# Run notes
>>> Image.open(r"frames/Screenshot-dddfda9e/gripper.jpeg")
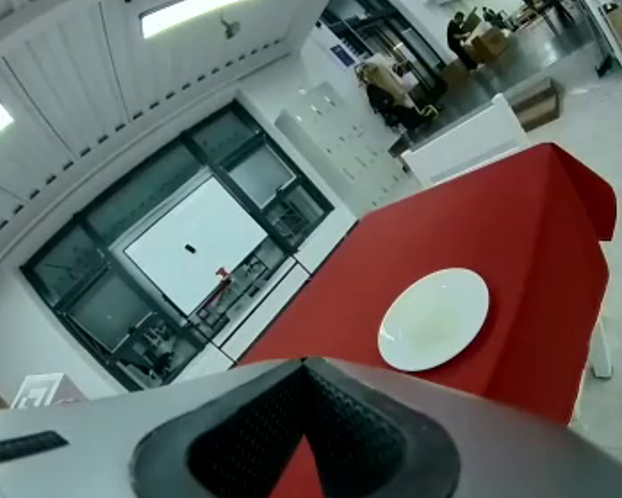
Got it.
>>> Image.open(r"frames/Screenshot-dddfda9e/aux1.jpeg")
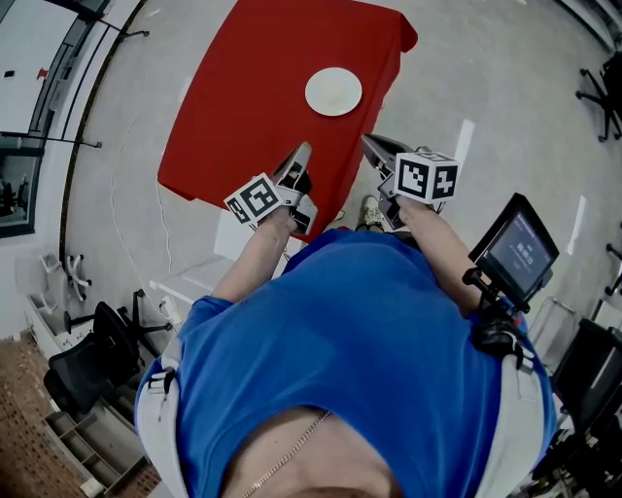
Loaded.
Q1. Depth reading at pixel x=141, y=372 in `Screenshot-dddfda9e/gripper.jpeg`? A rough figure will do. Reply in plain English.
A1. The camera is 7 feet from pixel x=141, y=372 in `Screenshot-dddfda9e/gripper.jpeg`.

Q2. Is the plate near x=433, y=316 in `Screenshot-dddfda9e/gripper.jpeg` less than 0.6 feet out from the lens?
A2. no

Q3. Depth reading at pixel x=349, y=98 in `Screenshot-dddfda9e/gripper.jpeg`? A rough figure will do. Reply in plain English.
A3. 10 feet or so.

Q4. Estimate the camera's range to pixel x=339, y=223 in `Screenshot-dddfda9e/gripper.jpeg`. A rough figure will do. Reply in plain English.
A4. Roughly 9 feet.

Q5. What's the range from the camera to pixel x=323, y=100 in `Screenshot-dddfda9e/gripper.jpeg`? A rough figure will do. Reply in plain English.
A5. Somewhere near 8 feet.

